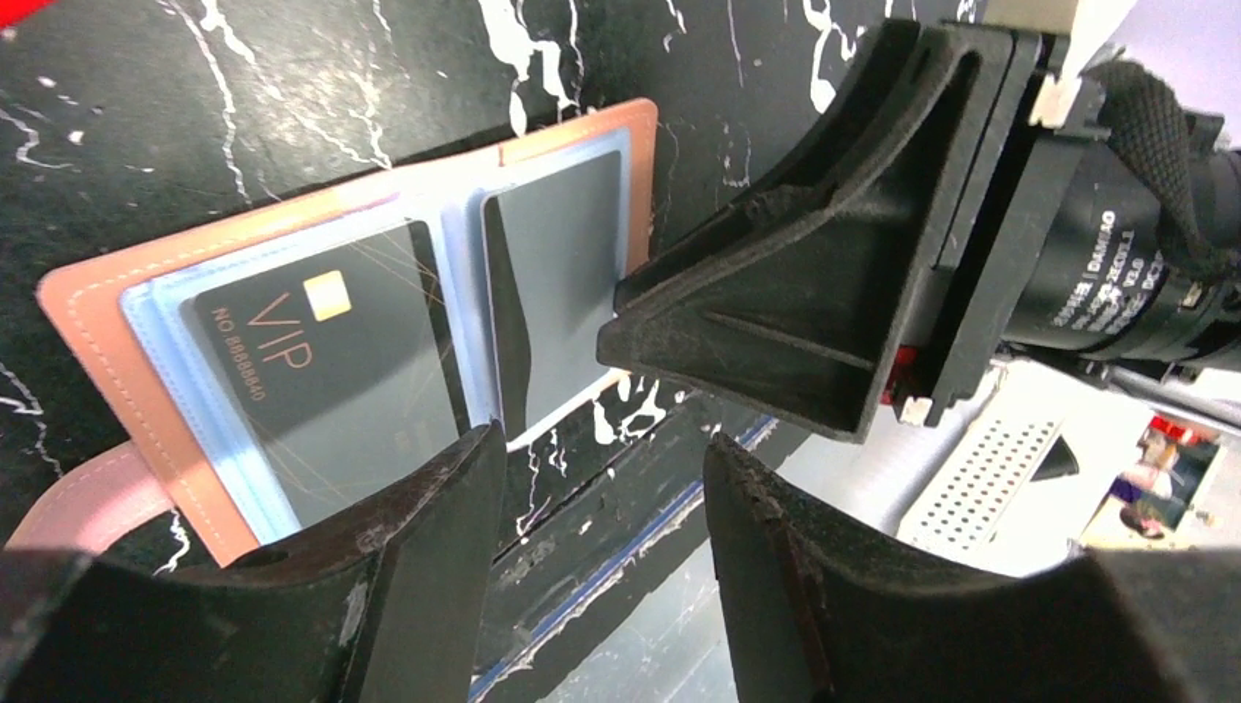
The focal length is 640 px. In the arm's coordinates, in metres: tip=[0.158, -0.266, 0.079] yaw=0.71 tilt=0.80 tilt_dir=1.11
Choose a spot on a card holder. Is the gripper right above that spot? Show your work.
Card holder: pixel (117, 300)
Where the gripper would land: (470, 341)
Error right in the image ≈ -0.072 m
Error up in the image ≈ 0.038 m
Image right, in the arm's axes = (cos(yaw), sin(yaw)) = (cos(0.71), sin(0.71)) = (0.758, 0.652)
Image up, in the arm's axes = (-sin(yaw), cos(yaw)) = (-0.652, 0.758)
Move = error right × image right + error up × image up = -0.072 × (0.758, 0.652) + 0.038 × (-0.652, 0.758) = (-0.079, -0.018) m
Goal = tip + move = (0.158, -0.266) + (-0.079, -0.018) = (0.079, -0.284) m
Distance to move = √((-0.079)² + (-0.018)²) = 0.081 m
Lined up (within 0.02 m)? 0.081 ≥ 0.02, so no
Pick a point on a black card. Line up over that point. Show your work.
Black card: pixel (330, 352)
Where the gripper would land: (470, 341)
Error right in the image ≈ -0.038 m
Error up in the image ≈ 0.013 m
Image right, in the arm's axes = (cos(yaw), sin(yaw)) = (cos(0.71), sin(0.71)) = (0.758, 0.652)
Image up, in the arm's axes = (-sin(yaw), cos(yaw)) = (-0.652, 0.758)
Move = error right × image right + error up × image up = -0.038 × (0.758, 0.652) + 0.013 × (-0.652, 0.758) = (-0.037, -0.015) m
Goal = tip + move = (0.158, -0.266) + (-0.037, -0.015) = (0.121, -0.281) m
Distance to move = √((-0.037)² + (-0.015)²) = 0.040 m
Already lined up (within 0.02 m)? 0.040 ≥ 0.02, so no
